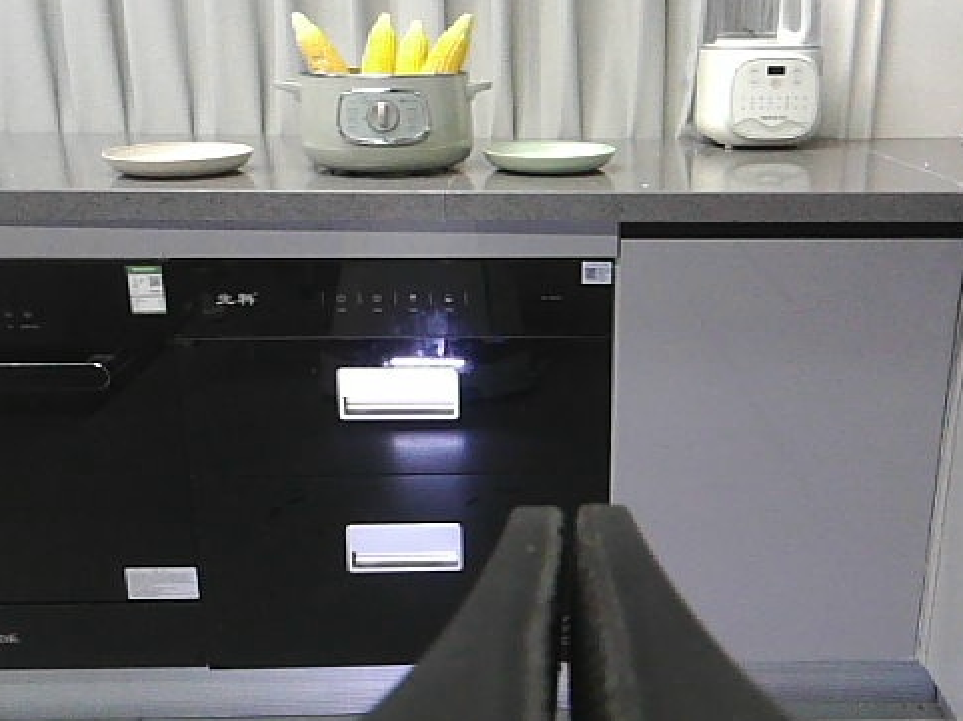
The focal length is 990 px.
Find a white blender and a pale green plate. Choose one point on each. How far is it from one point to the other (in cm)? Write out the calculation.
White blender: pixel (762, 44), depth ≈ 164.2 cm
Pale green plate: pixel (552, 156), depth ≈ 136.5 cm
Gap in the image plane ≈ 41.2 cm
Depth gap = 164.2 - 136.5 = 27.7 cm
Straight-line distance = √(gap in the image plane² + depth gap²) = √(41.2² + 27.7²) = 49.6 cm
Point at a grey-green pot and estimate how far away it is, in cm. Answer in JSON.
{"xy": [384, 126], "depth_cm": 130.7}
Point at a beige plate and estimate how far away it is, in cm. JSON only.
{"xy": [174, 160], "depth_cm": 130.4}
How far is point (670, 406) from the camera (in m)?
1.359
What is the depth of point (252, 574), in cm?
142.1
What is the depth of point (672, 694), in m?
0.078
